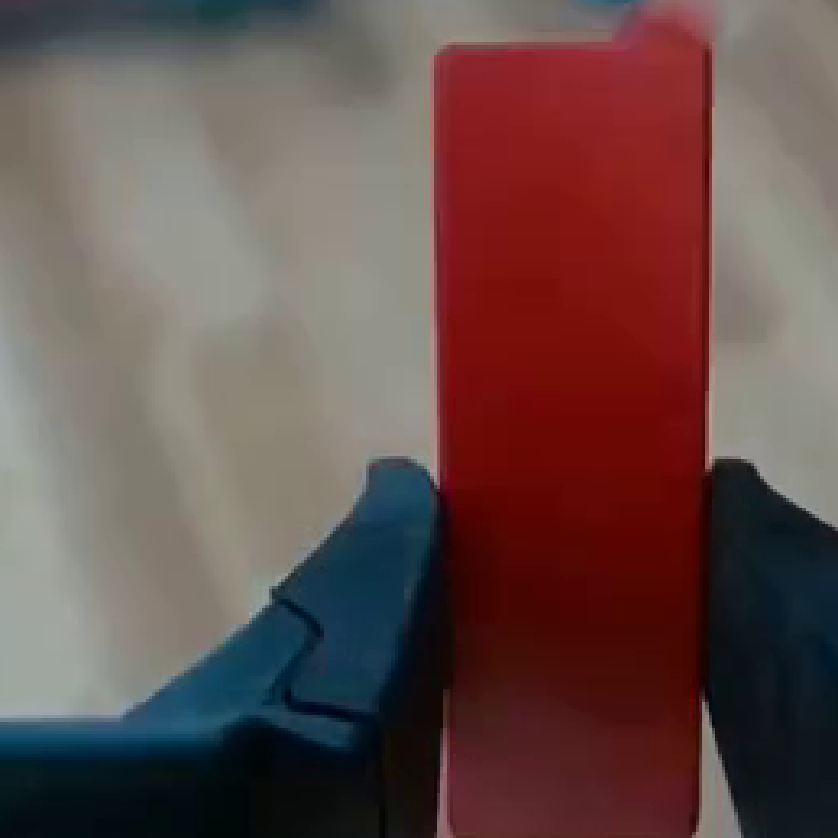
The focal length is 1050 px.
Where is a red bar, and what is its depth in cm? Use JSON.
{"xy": [567, 118], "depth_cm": 9.3}
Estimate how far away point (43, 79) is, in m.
0.39
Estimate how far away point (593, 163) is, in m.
0.09
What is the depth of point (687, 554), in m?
0.10
